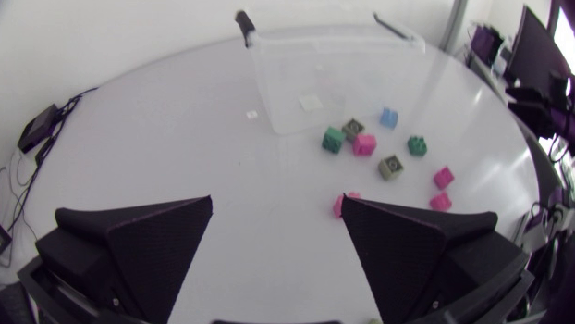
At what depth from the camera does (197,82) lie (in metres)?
0.44

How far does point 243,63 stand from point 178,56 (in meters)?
0.23

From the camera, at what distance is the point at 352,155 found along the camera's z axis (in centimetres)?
33.8

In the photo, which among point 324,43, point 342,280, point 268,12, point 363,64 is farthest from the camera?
point 268,12

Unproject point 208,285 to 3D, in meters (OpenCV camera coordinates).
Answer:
(-0.097, 0.159, 0.219)

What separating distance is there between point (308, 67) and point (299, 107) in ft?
0.26

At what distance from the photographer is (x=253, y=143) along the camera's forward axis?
1.131 ft

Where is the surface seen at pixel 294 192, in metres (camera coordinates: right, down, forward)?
(0.010, 0.043, 0.300)

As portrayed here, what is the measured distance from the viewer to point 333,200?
294 millimetres

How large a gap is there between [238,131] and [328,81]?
0.582ft

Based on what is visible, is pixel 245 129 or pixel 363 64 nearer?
pixel 363 64

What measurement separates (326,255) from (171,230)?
228 mm

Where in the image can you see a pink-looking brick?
[338,209]

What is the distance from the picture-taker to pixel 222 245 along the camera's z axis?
251mm

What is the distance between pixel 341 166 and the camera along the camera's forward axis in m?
0.33

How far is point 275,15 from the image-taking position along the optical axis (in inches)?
12.23

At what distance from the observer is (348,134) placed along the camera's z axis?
0.34m

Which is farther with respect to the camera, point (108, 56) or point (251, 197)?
point (108, 56)
